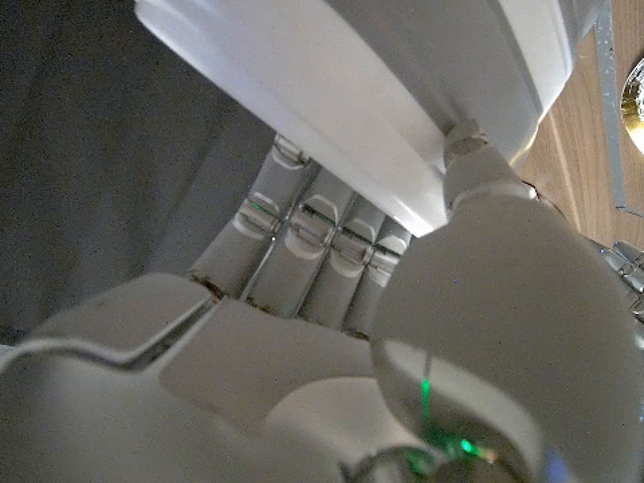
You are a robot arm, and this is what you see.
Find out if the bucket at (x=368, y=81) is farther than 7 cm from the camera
yes
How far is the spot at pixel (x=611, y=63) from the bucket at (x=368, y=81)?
Around 47 cm.
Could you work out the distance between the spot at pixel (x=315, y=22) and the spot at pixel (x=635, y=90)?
approx 48 cm
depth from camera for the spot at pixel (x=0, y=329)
It's about 52 cm away.
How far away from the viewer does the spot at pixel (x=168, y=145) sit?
Looks like 48 cm.
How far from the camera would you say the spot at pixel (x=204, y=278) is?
It's 9 cm away.
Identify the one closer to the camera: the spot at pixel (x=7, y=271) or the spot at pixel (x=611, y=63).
I'd say the spot at pixel (x=611, y=63).
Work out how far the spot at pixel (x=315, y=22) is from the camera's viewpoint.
9 cm, roughly.
